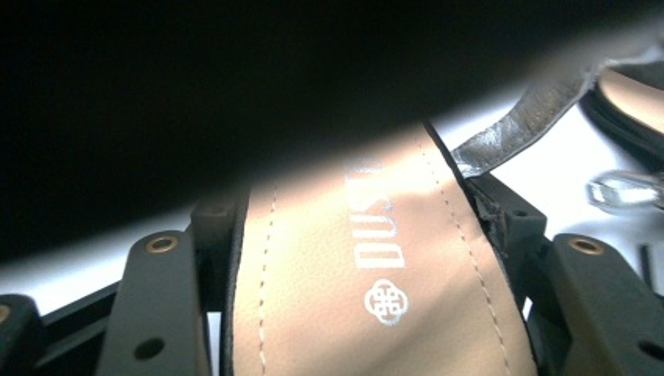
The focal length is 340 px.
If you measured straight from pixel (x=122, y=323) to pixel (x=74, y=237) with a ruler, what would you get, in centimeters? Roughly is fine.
roughly 14 centimeters
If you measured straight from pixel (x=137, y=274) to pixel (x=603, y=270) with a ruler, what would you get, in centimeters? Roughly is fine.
roughly 9 centimeters
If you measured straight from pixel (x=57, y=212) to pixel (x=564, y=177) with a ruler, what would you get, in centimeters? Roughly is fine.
roughly 28 centimeters
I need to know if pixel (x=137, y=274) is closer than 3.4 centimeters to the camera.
no
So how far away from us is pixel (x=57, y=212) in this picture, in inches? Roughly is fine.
roughly 6 inches
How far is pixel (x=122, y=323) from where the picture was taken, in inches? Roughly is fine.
roughly 2 inches
